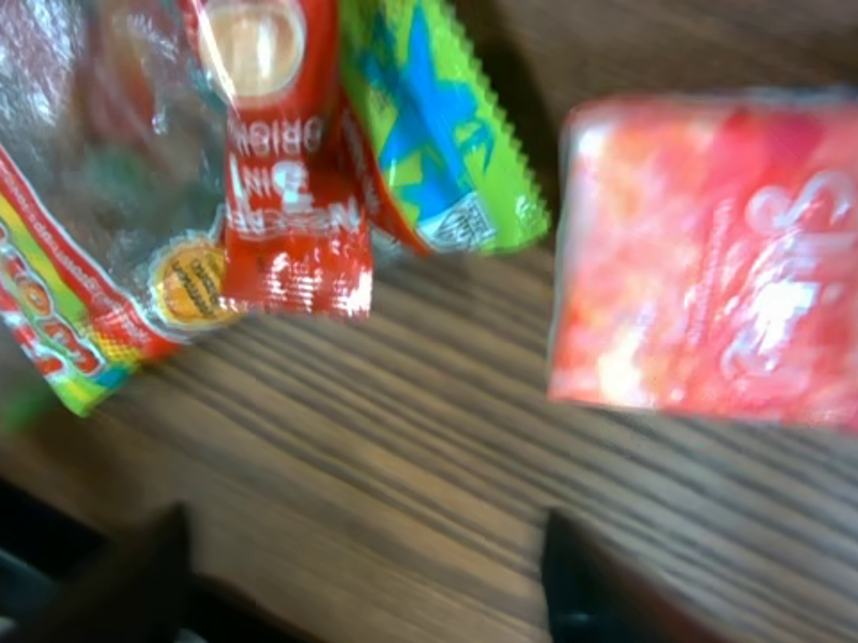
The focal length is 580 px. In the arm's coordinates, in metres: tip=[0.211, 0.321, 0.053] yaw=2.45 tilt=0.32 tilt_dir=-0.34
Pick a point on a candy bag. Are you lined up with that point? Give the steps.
Candy bag: at (749, 283)
Going straight down, the gripper lands at: (442, 329)
Gap right in the image: about 0.052 m
Gap up in the image: about 0.037 m
Image right, in the arm's axes = (cos(yaw), sin(yaw)) = (cos(2.45), sin(2.45)) = (-0.770, 0.638)
Image up, in the arm's axes = (-sin(yaw), cos(yaw)) = (-0.638, -0.770)
Move = gap right * image right + gap up * image up = 0.052 * (-0.770, 0.638) + 0.037 * (-0.638, -0.770) = (-0.064, 0.005) m
Goal = tip + move = (0.211, 0.321) + (-0.064, 0.005) = (0.147, 0.326) m
Distance to move = sqrt((-0.064)^2 + 0.005^2) = 0.064 m
Lined up (within 0.02 m)? 0.064 >= 0.02, so no
